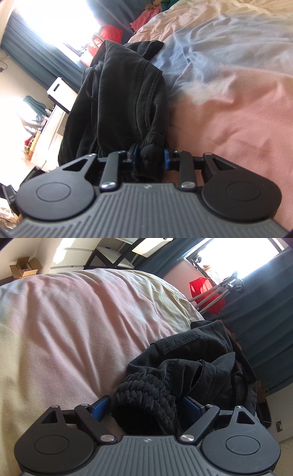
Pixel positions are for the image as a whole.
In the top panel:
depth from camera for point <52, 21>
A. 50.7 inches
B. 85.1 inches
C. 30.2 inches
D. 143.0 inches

A.

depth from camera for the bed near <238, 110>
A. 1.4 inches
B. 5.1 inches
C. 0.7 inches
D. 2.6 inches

B.

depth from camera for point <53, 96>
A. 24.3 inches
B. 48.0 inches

B.

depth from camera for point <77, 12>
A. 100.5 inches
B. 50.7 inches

B.

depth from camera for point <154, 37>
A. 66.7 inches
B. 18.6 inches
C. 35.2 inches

B.

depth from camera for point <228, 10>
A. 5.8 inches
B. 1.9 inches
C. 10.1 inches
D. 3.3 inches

C.

